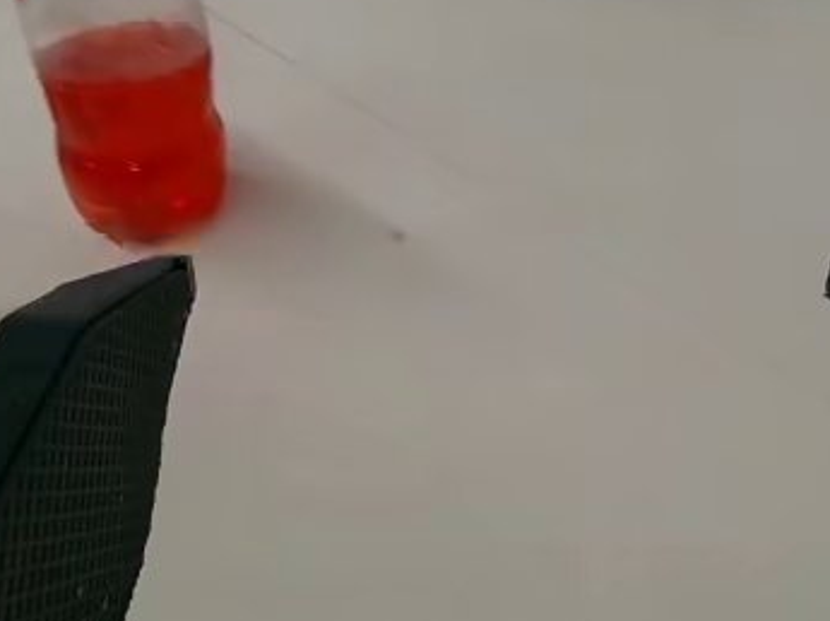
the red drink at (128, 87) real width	57 mm
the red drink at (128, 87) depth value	322 mm
